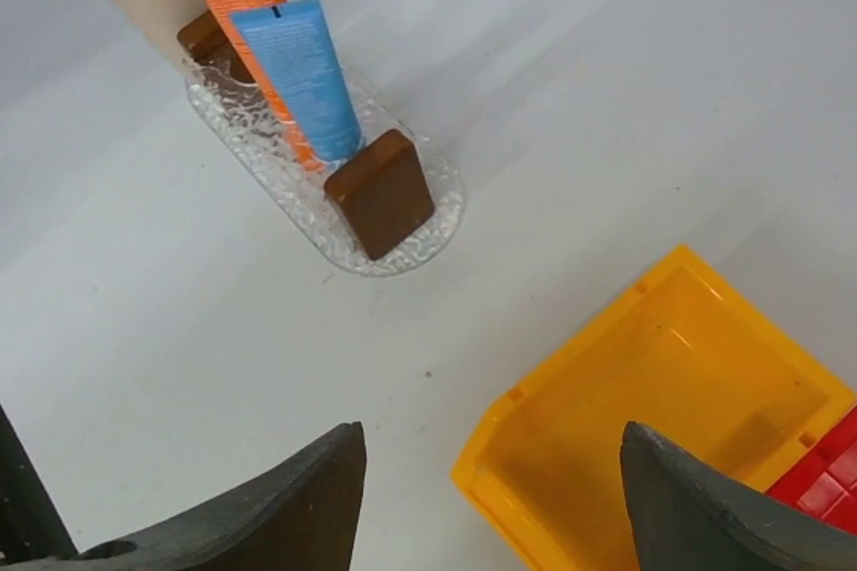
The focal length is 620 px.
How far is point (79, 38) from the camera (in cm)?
53.7
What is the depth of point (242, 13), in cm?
29.8
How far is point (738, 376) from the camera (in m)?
0.368
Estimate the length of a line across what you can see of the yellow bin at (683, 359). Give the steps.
True size ≈ 17.9 cm
Edge pixels: (519, 552), (765, 319)
Size in the image = sqrt((765 - 519)^2 + (552 - 319)^2) = 339 px
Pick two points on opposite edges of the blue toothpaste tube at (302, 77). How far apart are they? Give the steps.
True size ≈ 3.8 cm
Edge pixels: (278, 93), (335, 57)
Size in the image = sqrt((335 - 278)^2 + (93 - 57)^2) = 67 px
